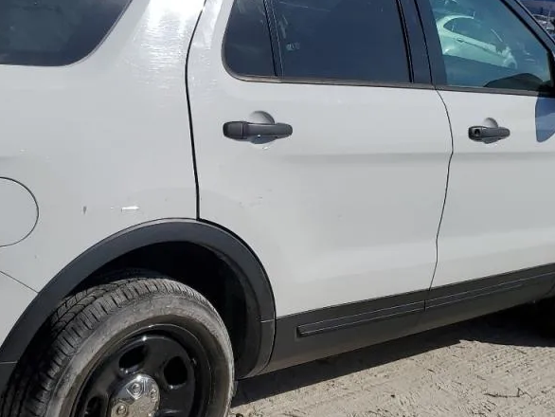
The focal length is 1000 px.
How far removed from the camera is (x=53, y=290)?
2.65 meters

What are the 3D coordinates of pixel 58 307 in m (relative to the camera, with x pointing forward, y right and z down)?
(2.76, -0.62, 0.28)

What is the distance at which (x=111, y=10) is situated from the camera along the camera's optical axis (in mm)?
2805

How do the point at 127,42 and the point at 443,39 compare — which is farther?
the point at 443,39

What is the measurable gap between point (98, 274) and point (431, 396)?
1.96 meters

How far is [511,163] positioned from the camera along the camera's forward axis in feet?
13.9

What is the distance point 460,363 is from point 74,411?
8.09 feet

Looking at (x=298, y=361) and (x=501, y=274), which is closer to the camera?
(x=298, y=361)

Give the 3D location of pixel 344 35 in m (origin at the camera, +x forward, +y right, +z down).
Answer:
(3.56, 0.23, -0.61)

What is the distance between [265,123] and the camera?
3131 millimetres

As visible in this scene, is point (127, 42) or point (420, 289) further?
point (420, 289)

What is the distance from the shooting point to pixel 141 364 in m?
3.01

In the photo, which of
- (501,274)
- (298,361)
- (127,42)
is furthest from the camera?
(501,274)

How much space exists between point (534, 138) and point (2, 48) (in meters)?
2.49

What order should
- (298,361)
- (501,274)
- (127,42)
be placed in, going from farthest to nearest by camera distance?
1. (501,274)
2. (298,361)
3. (127,42)

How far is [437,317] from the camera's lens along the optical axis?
4168mm

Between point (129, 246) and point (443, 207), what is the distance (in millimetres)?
1541

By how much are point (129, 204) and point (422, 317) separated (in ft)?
5.55

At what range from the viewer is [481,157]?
4033 mm

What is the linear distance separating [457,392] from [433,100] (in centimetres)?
138

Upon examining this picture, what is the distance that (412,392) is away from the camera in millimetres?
4371

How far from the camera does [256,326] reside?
3320 mm

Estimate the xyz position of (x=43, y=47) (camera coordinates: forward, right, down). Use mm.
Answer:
(2648, -631, -433)
